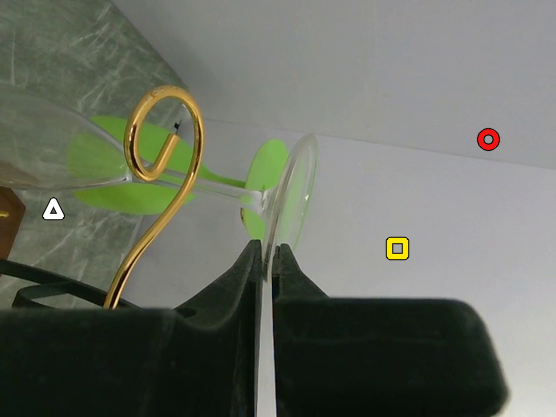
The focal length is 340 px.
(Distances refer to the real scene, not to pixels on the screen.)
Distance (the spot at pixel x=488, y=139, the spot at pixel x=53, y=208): 19.5 inches.
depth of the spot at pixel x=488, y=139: 15.4 inches.
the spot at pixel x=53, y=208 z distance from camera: 14.5 inches.
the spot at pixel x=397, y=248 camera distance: 16.8 inches.
